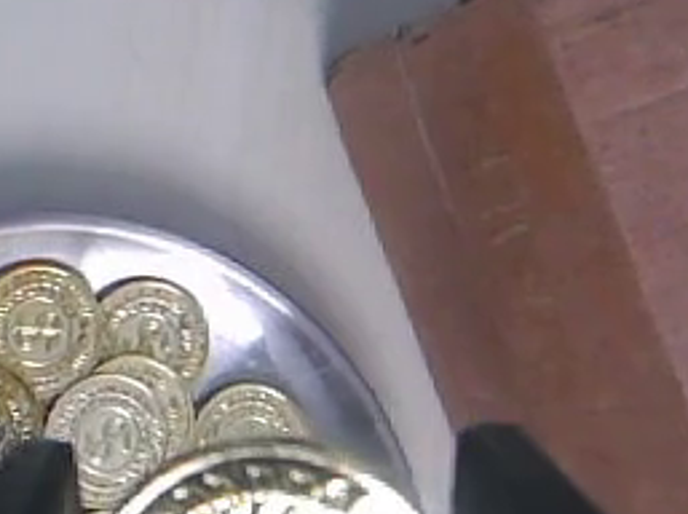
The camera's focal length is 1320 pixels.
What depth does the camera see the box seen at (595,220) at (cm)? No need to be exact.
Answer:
approx. 30cm
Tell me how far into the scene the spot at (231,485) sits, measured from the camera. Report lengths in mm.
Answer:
approx. 122mm
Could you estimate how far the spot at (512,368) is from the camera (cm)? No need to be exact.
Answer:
approx. 35cm
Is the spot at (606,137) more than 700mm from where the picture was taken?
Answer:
no
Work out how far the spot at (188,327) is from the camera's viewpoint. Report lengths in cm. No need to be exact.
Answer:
approx. 35cm
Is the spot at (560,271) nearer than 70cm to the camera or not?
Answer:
yes
